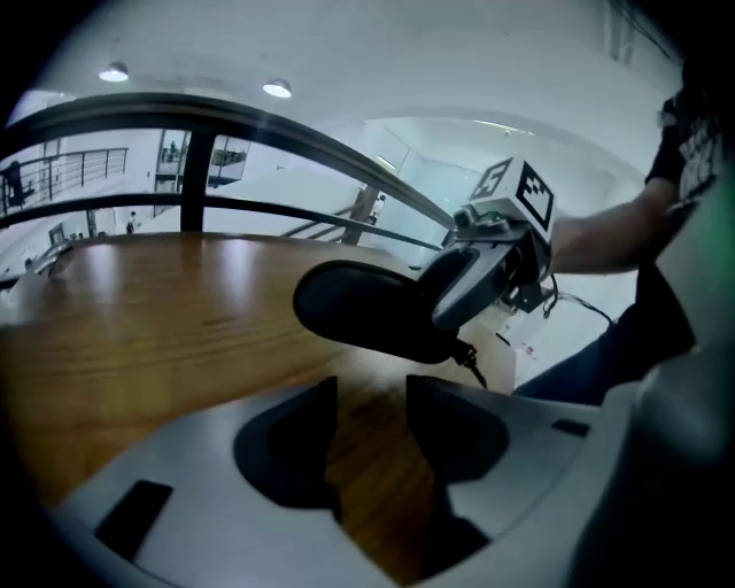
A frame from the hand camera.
Q: For the point at (314,211) and the case at (373,310), whose distance to the camera is larger? Use a full sentence.
A: Measured from the camera, the farther of the point at (314,211) and the case at (373,310) is the point at (314,211).
Q: camera to the point at (497,370) distance pls
A rough figure will do. Use a full sentence.
A: The distance between the lens and the point at (497,370) is 30 centimeters.
Q: Which has the larger distance to the camera, the point at (471,161) or the point at (397,423)? Use a full sentence.
A: Looking at the point at (471,161) and the point at (397,423), the one further back is the point at (471,161).
Q: Length of the straight line joining the point at (314,211) and the case at (373,310)? A rough figure will do. Use a full sentence.
A: The distance from the point at (314,211) to the case at (373,310) is 54 centimeters.
Q: As seen in the photo, which lies farther from the camera: the point at (327,376) or the point at (420,145)? Use a full sentence.
A: Seen from the camera, of the point at (327,376) and the point at (420,145) the further one is the point at (420,145).
Q: depth from camera for the point at (337,163)
A rough figure will do. Use a full sentence.
A: In camera coordinates, the point at (337,163) has a depth of 45 centimeters.
